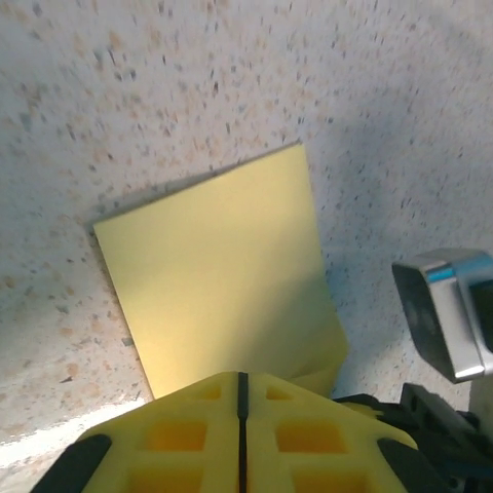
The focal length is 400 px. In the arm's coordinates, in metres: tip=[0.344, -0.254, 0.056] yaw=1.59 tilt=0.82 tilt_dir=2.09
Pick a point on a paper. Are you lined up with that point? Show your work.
Paper: pixel (218, 267)
Spot straight below the gripper: (144, 341)
Gap right in the image ≈ 0.029 m
Gap up in the image ≈ 0.020 m
Image right, in the arm's axes = (cos(yaw), sin(yaw)) = (cos(1.59), sin(1.59)) = (-0.019, 1.000)
Image up, in the arm's axes = (-sin(yaw), cos(yaw)) = (-1.000, -0.019)
Move = gap right * image right + gap up * image up = 0.029 * (-0.019, 1.000) + 0.020 * (-1.000, -0.019) = (-0.021, 0.029) m
Goal = tip + move = (0.344, -0.254) + (-0.021, 0.029) = (0.323, -0.225) m
Distance to move = sqrt((-0.021)^2 + 0.029^2) = 0.036 m
Lined up (within 0.02 m)? 0.036 >= 0.02, so no
